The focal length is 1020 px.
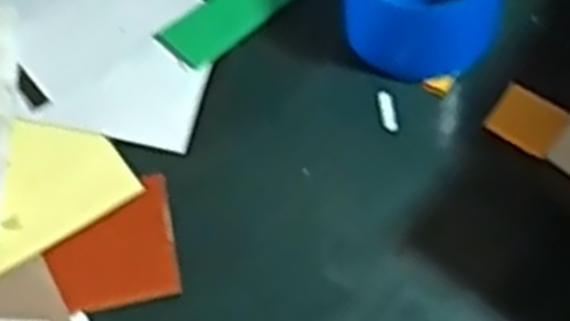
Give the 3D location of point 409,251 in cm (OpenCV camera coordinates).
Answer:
(4.6, 3.4, 38.2)

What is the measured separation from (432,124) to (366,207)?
0.046 metres

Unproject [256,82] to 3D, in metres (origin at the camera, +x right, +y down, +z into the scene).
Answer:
(-0.012, -0.032, 0.421)

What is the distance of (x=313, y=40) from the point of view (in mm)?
429

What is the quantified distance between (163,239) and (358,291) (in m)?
0.075

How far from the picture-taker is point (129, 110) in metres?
0.414

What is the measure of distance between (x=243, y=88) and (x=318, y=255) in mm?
82

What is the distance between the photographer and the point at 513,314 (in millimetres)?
366

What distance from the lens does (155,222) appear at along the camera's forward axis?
38.7 cm

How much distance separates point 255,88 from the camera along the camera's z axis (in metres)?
0.419

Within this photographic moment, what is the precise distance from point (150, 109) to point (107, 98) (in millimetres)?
19

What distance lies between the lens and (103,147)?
0.404 meters

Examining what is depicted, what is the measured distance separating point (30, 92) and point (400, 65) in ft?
0.495

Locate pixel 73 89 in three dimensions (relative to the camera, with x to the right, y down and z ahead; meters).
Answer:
(-0.087, -0.029, 0.418)

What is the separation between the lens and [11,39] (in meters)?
0.421

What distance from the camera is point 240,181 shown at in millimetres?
397

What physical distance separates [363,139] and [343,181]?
2.1 centimetres

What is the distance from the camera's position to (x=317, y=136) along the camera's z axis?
407mm
